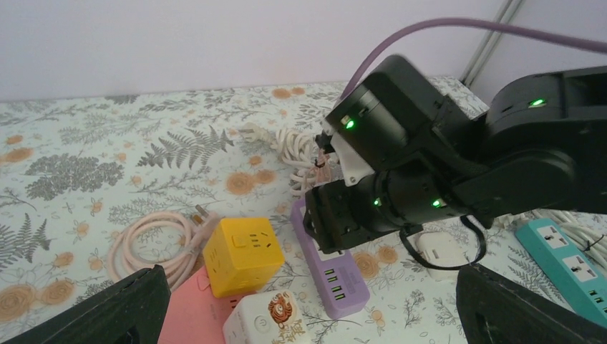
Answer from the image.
1. Determine whether the purple power strip seen at column 342, row 288 is within 15 cm of the end-effector fingertips. Yes or no?
no
